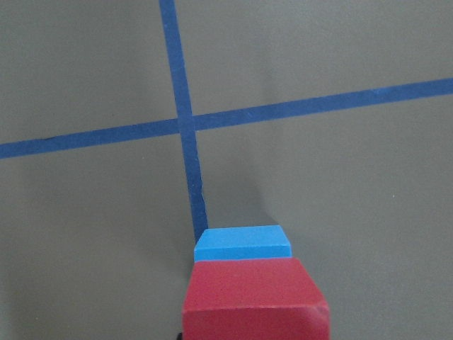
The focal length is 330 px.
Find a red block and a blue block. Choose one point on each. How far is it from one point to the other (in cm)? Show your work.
Red block: at (254, 302), depth ≈ 12.0 cm
Blue block: at (243, 243), depth ≈ 17.7 cm
Gap in the image plane ≈ 0.9 cm
Depth gap = 17.7 - 12.0 = 5.7 cm
Distance = sqrt(gap in the image plane^2 + depth gap^2) = sqrt(0.9^2 + 5.7^2) = 5.8 cm
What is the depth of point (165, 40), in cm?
21.6
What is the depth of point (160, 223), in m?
0.222
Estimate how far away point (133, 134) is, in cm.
22.0
